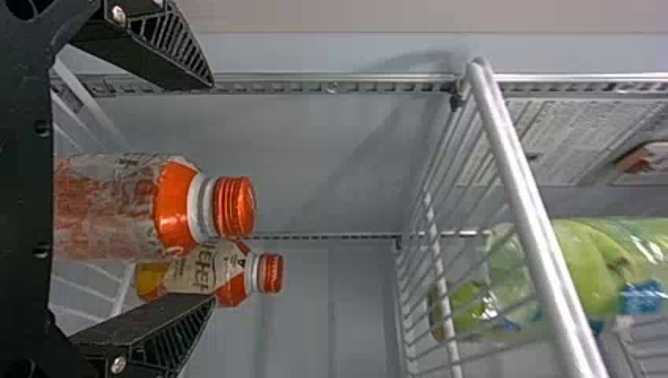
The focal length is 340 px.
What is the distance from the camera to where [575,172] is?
362 mm

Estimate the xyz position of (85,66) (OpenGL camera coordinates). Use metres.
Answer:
(-0.180, 0.086, -0.241)

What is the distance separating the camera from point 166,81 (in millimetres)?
166

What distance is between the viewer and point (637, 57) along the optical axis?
0.787 ft

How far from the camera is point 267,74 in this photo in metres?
0.25

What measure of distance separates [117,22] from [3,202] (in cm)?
7.8

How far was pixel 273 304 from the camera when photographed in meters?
0.47

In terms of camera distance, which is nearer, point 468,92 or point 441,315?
point 468,92

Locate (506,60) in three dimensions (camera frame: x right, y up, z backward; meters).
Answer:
(0.119, 0.090, -0.241)

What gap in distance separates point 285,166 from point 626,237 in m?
0.27

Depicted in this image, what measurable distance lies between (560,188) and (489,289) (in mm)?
258

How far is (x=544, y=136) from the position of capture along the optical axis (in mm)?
312

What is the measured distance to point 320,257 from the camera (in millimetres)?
508

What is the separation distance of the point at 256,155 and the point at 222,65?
0.10 meters

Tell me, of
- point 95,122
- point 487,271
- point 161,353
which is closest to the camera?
point 161,353

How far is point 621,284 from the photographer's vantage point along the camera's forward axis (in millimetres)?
164

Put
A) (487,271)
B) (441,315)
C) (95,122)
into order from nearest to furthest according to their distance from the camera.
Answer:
1. (487,271)
2. (95,122)
3. (441,315)

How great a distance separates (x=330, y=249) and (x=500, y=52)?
0.36m

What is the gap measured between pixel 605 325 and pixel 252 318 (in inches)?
15.48

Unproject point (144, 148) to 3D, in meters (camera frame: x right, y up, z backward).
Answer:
(-0.182, 0.036, -0.317)

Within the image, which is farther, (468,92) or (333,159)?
(333,159)

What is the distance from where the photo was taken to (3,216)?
0.07 m

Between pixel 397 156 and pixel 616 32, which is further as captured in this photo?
pixel 397 156
